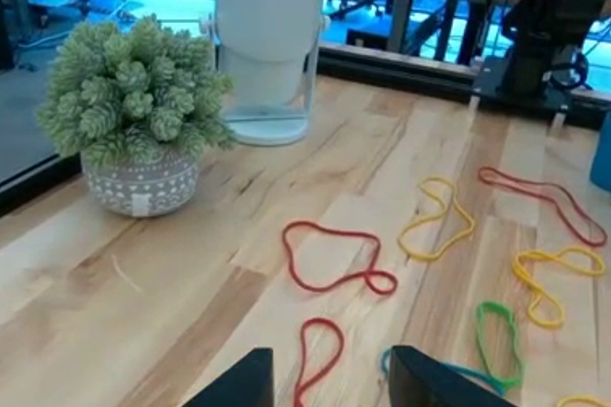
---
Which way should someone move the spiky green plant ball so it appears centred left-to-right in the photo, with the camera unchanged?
right
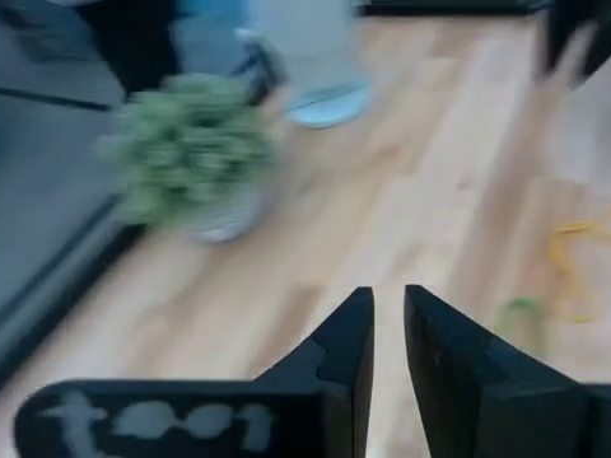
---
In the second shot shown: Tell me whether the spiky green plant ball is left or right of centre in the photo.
left
